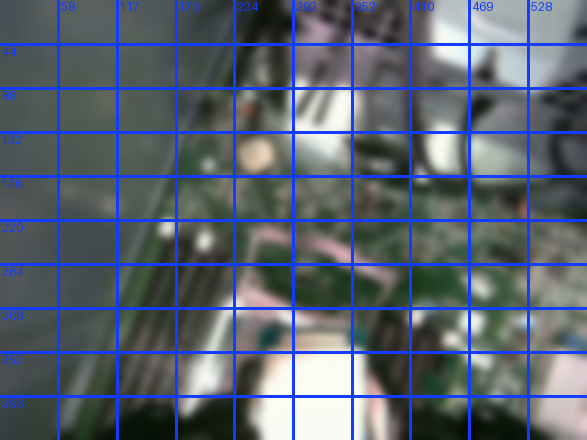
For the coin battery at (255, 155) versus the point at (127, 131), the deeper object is the coin battery at (255, 155).
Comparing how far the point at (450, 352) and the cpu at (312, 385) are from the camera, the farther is the point at (450, 352).
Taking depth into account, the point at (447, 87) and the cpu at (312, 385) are 19.1 cm apart.
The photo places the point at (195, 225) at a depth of 20.5 cm.
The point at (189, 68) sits 17.0 cm from the camera.
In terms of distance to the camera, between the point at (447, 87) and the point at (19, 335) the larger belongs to the point at (447, 87).
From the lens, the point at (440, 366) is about 18.3 cm away.
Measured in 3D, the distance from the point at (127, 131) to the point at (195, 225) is 7.1 cm.
